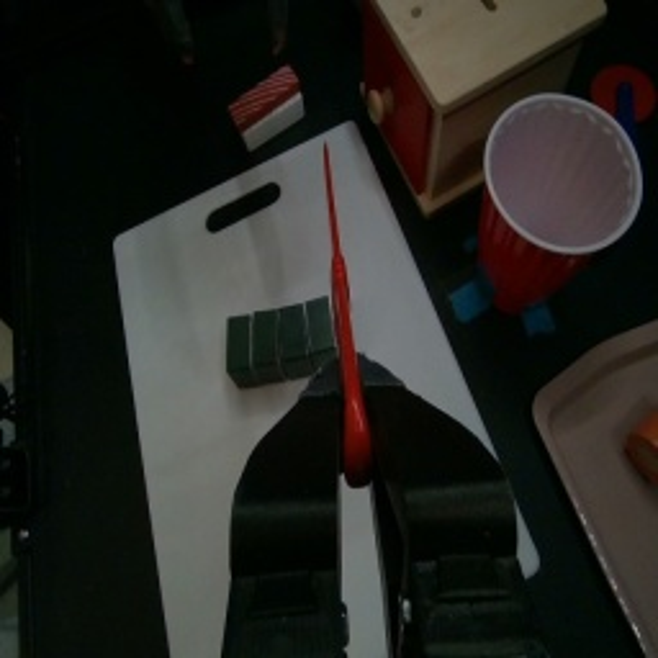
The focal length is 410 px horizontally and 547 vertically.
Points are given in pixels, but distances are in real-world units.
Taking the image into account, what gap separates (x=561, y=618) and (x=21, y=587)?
0.410m

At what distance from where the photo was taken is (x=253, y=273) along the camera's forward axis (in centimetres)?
38.4

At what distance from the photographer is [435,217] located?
38.4 centimetres

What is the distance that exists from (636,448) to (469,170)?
0.213 meters

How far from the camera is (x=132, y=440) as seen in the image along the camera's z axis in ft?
1.137

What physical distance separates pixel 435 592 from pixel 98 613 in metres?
0.334

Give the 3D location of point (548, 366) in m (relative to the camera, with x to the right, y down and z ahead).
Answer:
(0.182, 0.023, 0.331)

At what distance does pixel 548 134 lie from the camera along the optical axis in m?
0.295

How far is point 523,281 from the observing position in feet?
0.961

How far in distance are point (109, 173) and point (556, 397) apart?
1.547 feet

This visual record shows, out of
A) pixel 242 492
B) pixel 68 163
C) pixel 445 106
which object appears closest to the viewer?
pixel 242 492

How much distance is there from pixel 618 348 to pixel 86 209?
516 millimetres

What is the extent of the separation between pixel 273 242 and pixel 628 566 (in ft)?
1.129

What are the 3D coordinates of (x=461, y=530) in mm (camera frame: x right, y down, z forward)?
(23, 26, 70)

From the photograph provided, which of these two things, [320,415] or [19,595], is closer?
[320,415]

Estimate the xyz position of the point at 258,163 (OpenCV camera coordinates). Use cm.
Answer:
(-7.3, -13.1, 42.4)

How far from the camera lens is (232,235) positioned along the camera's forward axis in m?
0.399

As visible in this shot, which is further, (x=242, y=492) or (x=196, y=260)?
(x=196, y=260)

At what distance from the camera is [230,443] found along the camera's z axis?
33.6 cm

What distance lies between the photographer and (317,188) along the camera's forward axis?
16.00 inches

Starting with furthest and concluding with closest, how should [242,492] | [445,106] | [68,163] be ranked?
[68,163] > [445,106] > [242,492]

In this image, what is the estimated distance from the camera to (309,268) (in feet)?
1.242

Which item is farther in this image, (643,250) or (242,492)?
(643,250)
